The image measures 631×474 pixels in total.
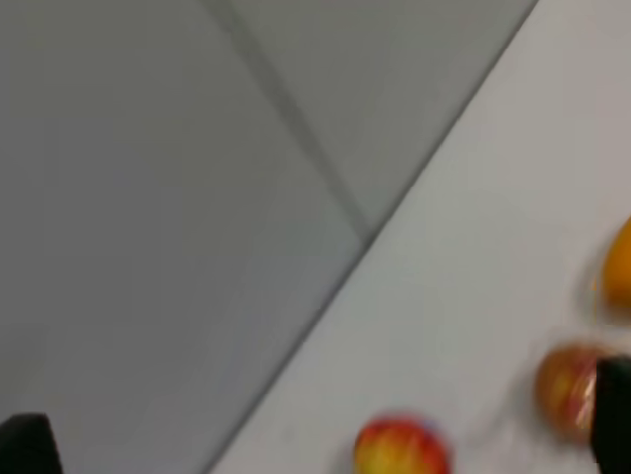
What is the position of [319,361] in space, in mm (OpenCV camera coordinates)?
(4, 107, 566)

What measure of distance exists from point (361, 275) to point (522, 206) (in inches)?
6.06

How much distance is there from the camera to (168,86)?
0.401 m

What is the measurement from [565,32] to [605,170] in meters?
0.182

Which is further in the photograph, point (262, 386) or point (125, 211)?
point (262, 386)

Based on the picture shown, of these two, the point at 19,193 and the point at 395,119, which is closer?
the point at 19,193

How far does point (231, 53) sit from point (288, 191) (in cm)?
12.9

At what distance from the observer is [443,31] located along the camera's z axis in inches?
23.39

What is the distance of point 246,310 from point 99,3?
0.876ft

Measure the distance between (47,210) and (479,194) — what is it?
37.7 centimetres

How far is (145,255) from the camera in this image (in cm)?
43.9

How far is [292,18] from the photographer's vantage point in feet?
1.488

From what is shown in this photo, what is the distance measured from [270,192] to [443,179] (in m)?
0.199

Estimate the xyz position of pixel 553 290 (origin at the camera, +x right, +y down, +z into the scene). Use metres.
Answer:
(0.192, 0.043, 0.530)

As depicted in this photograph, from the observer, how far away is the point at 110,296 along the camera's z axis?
0.432 meters

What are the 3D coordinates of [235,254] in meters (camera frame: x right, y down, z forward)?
(-0.061, 0.013, 0.502)

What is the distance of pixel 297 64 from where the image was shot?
0.473 meters

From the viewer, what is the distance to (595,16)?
2.204 feet

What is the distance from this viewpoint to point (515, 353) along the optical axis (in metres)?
0.515

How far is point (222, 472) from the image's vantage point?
539mm

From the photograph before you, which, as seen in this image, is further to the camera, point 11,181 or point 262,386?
point 262,386
